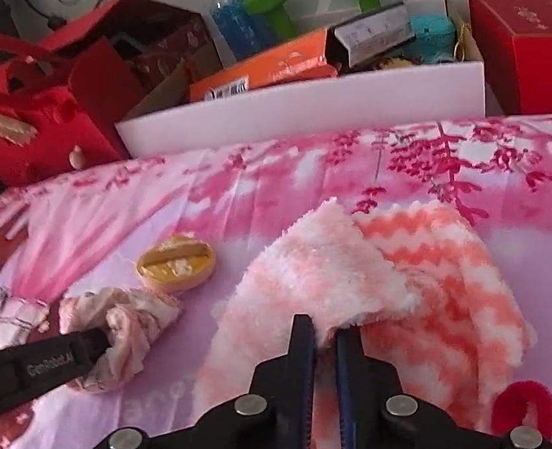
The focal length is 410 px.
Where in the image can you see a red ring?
[520, 405]

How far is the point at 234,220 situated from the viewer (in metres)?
0.294

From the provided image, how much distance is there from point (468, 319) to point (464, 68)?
259 millimetres

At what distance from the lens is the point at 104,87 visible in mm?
440

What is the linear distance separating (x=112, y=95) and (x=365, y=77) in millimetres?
306

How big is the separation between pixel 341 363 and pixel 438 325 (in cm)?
6.1

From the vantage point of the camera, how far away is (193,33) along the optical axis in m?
0.622

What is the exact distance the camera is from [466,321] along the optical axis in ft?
0.449

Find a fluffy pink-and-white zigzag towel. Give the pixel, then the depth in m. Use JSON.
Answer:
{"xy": [365, 283], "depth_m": 0.130}

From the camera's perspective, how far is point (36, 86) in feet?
1.418

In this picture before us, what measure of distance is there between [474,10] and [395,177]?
39.7 centimetres

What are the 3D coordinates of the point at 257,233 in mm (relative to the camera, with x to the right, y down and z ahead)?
(-12, 6, 277)

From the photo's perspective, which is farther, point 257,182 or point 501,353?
point 257,182

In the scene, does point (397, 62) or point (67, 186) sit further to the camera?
point (67, 186)

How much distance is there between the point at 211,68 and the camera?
657 millimetres

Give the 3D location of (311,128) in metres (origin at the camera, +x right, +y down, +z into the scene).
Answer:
(0.034, -0.092, 0.382)

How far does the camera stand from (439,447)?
0.198ft

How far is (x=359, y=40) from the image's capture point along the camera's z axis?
35.0 cm

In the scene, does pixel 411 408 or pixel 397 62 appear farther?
pixel 397 62
